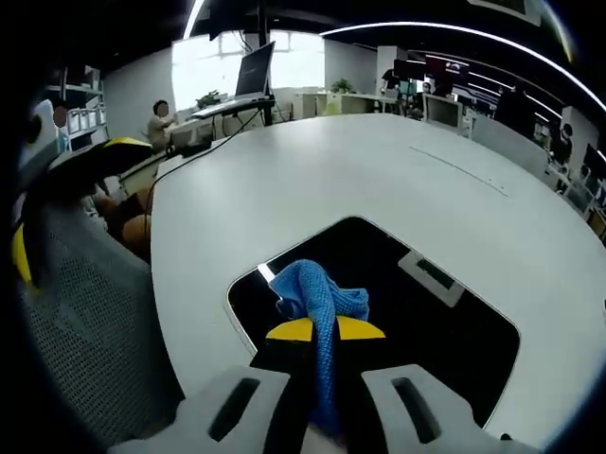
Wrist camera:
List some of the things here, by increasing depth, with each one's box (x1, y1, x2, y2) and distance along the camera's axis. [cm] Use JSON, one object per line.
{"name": "computer monitor", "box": [235, 42, 275, 97], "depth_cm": 63.0}
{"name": "computer monitor", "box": [423, 94, 463, 133], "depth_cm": 145.3}
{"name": "green potted plant", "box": [196, 90, 221, 110], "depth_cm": 201.1}
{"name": "green potted plant", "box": [331, 78, 352, 94], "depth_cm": 363.0}

